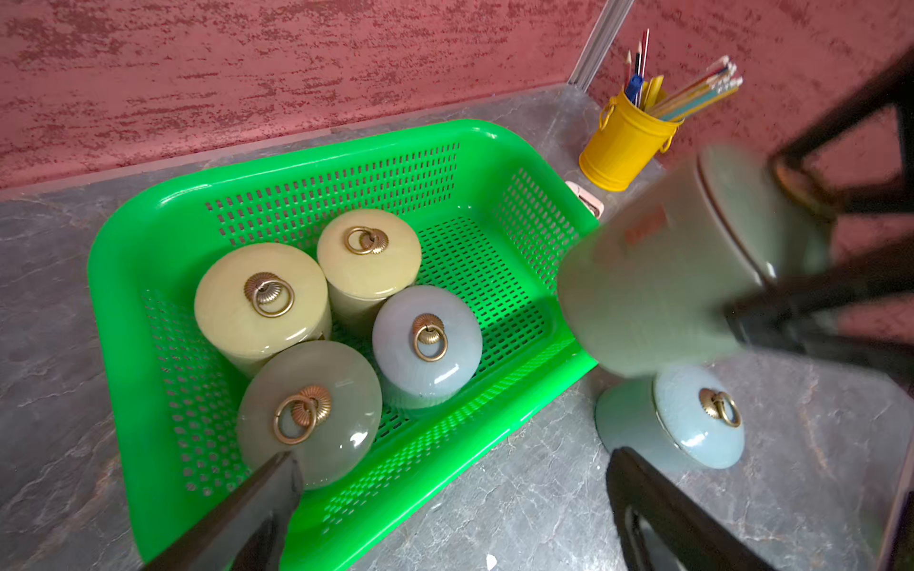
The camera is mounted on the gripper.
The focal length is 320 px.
If a zoomed-in crop is centered on the pale blue canister at pixel <427, 336> and I want it on the cream canister at pixel <261, 296> instead, which way do I slide the crop, left or right?
[A] right [B] left
[B] left
If the pale blue canister at pixel <427, 336> were nudged slightly to the right from the camera's view, would the pale blue canister at pixel <427, 336> and the cream canister at pixel <261, 296> end up closer together or further apart?
[A] further apart [B] closer together
[A] further apart
If the picture loses rows of pixels from its bottom, does the olive-grey canister at pixel <309, 410> outlast the cream canister at pixel <261, 296>?
[A] yes [B] no
[B] no
